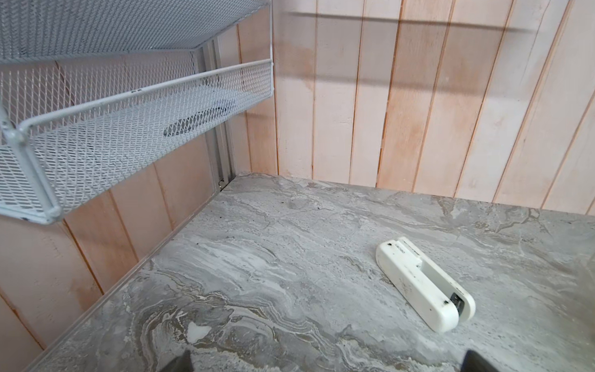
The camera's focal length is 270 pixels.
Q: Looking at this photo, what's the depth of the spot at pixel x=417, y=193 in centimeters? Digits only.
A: 44.6
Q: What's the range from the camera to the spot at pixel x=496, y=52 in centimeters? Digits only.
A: 35.3
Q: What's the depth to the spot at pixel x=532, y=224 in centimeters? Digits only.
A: 35.9
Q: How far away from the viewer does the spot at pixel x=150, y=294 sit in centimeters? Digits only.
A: 28.4
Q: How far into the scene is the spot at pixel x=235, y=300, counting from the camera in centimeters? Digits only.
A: 27.1
